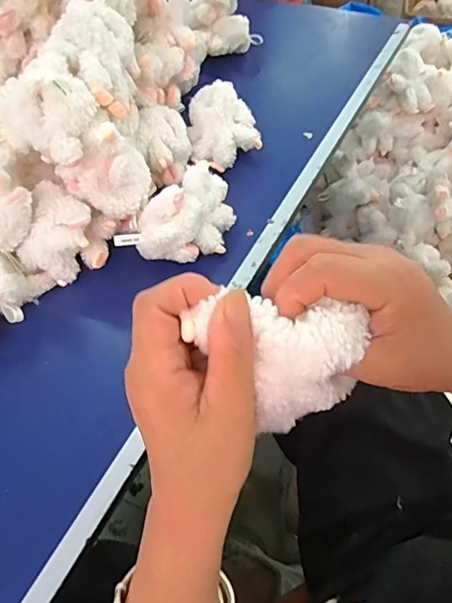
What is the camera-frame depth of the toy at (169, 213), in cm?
53.5
